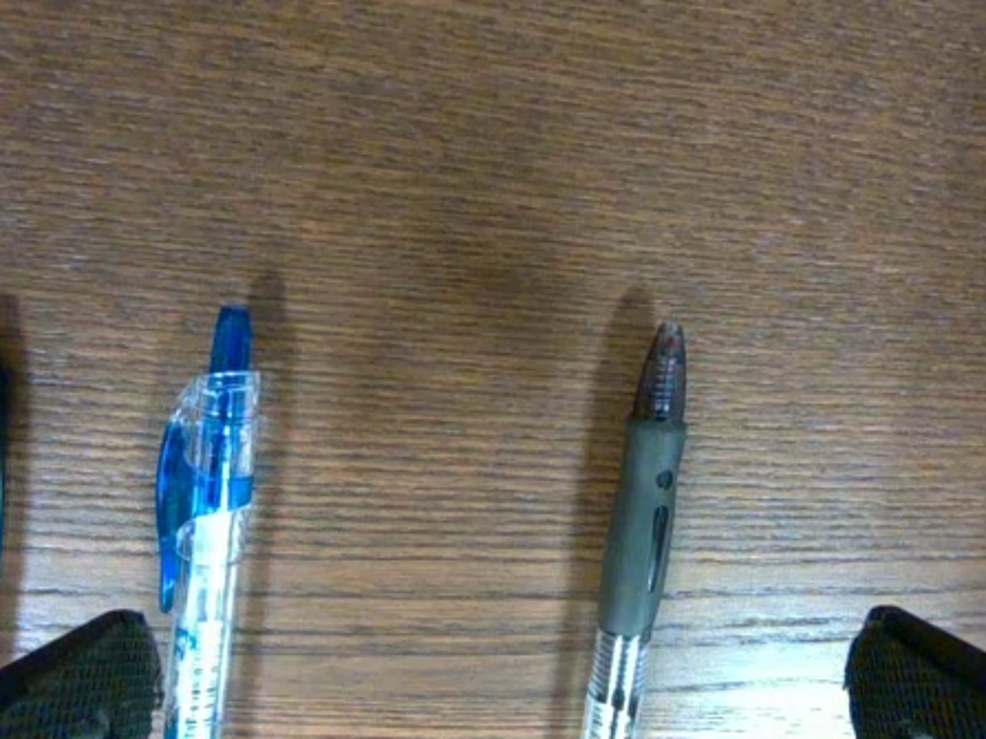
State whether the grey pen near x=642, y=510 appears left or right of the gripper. Right.
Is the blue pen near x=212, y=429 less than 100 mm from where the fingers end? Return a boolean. True
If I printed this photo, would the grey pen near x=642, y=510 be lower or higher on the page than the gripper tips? Higher.
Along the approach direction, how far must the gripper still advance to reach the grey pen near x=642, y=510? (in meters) Around 0.03 m.
